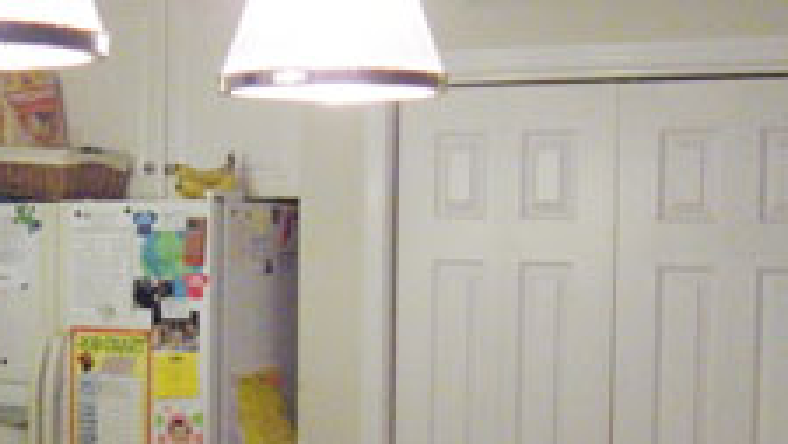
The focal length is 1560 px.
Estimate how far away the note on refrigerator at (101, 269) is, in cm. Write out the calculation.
Opposite edges: (100, 229), (100, 325)
Actual size ≈ 24.7 cm
Apparent size = 325 − 229 = 96 px
Depth = focal length × actual size / apparent size = 1560 × 24.7 / 96 = 401.4 cm
